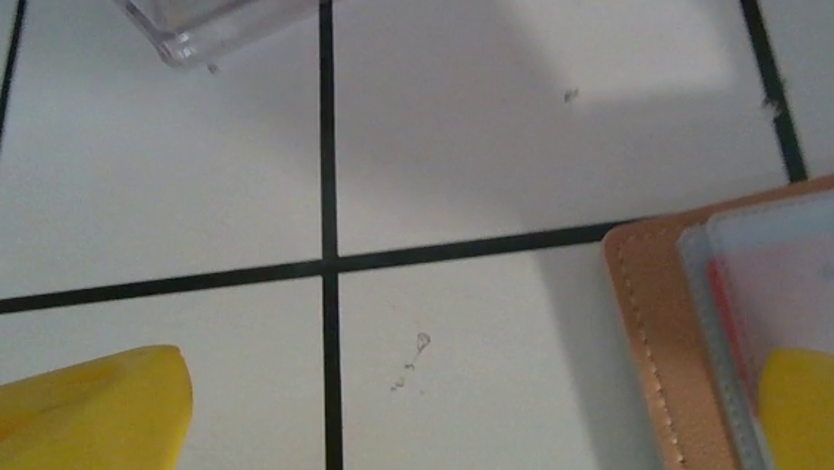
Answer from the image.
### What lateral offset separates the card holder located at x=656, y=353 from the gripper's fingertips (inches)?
For the card holder located at x=656, y=353: 1.4 in to the right.

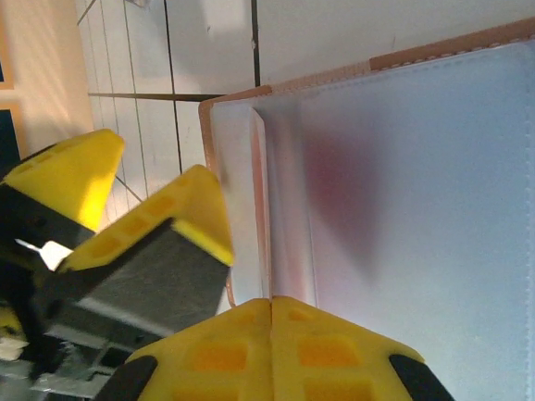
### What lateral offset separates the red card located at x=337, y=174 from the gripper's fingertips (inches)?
For the red card located at x=337, y=174: 0.7 in to the right.

